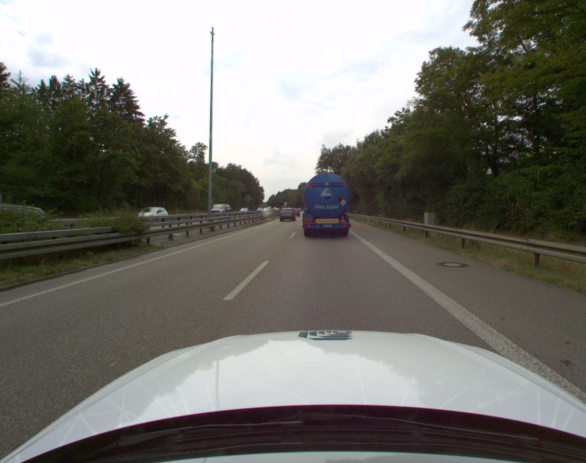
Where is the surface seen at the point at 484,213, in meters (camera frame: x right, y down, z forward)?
(9.73, -0.90, 15.66)

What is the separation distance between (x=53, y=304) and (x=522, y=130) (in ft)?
65.1

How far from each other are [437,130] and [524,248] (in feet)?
40.0

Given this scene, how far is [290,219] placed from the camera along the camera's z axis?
3855 centimetres

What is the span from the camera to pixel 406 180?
25.0 m

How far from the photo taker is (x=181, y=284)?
276 inches

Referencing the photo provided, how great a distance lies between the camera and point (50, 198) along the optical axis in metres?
33.3

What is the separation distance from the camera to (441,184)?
21.4 meters

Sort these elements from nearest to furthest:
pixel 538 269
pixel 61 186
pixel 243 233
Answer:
pixel 538 269 < pixel 243 233 < pixel 61 186

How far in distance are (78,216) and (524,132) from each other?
20.6m

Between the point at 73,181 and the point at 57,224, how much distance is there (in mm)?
28814

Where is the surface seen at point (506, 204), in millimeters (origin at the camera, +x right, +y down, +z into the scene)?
(10369, -1280, 14832)

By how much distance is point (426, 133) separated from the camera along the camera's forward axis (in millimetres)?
17167

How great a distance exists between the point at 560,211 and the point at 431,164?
12.1 m

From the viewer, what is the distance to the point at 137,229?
1235 centimetres

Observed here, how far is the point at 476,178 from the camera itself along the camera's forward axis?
17.3 metres

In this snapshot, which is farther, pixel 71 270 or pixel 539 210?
pixel 539 210

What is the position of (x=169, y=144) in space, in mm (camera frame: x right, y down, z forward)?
(-17598, -12637, 48242)

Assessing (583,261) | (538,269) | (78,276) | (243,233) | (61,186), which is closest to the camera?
(583,261)

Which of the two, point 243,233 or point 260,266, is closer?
point 260,266

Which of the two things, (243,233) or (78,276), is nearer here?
(78,276)

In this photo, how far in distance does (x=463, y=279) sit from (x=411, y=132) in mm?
14005

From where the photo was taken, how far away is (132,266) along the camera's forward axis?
31.4 ft
